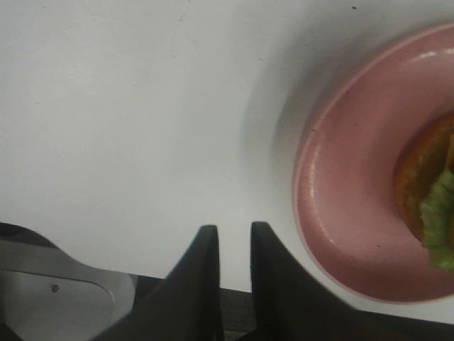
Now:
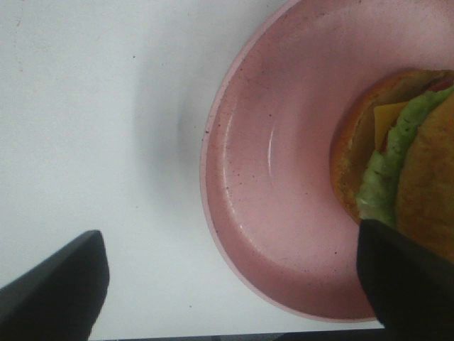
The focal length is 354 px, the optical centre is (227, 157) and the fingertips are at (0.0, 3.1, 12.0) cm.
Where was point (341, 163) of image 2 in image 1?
[408, 173]
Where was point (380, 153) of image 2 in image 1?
[451, 171]
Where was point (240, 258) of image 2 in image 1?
[308, 233]
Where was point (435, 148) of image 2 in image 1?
out of view
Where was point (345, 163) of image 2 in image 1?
[413, 173]
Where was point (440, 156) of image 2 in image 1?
out of view
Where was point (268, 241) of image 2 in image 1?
[331, 224]
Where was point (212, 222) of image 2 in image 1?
[297, 202]
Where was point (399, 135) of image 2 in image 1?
out of view
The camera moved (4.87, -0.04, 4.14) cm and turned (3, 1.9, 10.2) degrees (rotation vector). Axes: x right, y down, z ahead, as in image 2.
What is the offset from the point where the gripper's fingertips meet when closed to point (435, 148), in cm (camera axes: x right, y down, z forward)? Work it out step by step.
Match in image 1: out of view, so can't triangulate
Depth ≈ 15.3 cm
Right of the camera = (x − centre x) × depth / focal length = (435 − 227) × 15.3 / 354 = 9.0 cm
Down from the camera = (y − centre y) × depth / focal length = (148 − 157) × 15.3 / 354 = -0.4 cm
From the fingertips = (right, down, depth) − fingertips = (9.0, -0.4, 15.3) − (0.0, 3.1, 12.0) = (9.0, -3.5, 3.3) cm
Would the fingertips close on that exact spot? no
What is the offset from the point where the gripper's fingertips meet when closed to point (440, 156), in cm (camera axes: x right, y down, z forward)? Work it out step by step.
Match in image 1: out of view, so can't triangulate
Depth ≈ 15.1 cm
Right of the camera = (x − centre x) × depth / focal length = (440 − 227) × 15.1 / 354 = 9.1 cm
Down from the camera = (y − centre y) × depth / focal length = (156 − 157) × 15.1 / 354 = 0.0 cm
From the fingertips = (right, down, depth) − fingertips = (9.1, 0.0, 15.1) − (0.0, 3.1, 12.0) = (9.1, -3.1, 3.1) cm
Would the fingertips close on that exact spot? no
